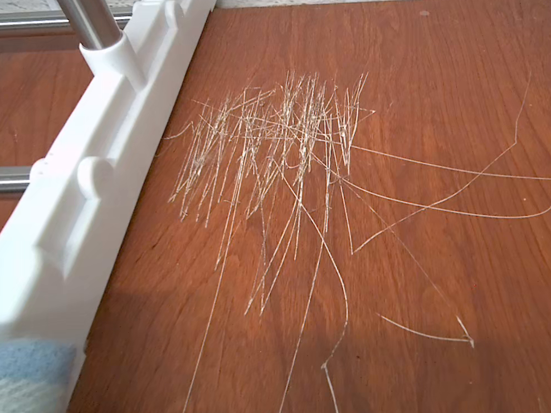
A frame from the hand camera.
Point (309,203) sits 22.1 cm from the camera.
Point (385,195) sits 21.6 cm from the camera.
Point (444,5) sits 34.6 cm from the camera.
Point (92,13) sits 22.9 cm from the camera.
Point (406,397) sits 14.8 cm from the camera.
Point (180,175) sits 25.3 cm from the camera.
